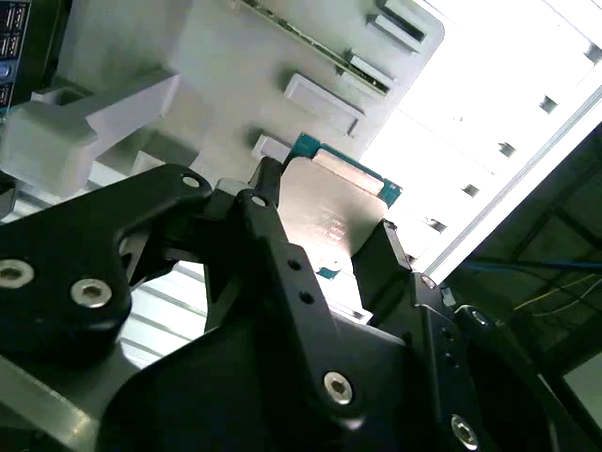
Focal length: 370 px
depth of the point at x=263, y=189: 0.12 metres
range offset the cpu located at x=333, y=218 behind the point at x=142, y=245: 0.05 metres
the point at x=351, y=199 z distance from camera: 0.14 metres
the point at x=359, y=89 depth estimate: 0.26 metres
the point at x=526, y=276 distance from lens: 1.33 metres
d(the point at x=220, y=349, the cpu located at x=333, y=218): 0.08 metres
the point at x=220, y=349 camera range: 0.07 metres
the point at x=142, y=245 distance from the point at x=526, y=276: 1.52 metres
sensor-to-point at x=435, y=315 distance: 0.10 metres
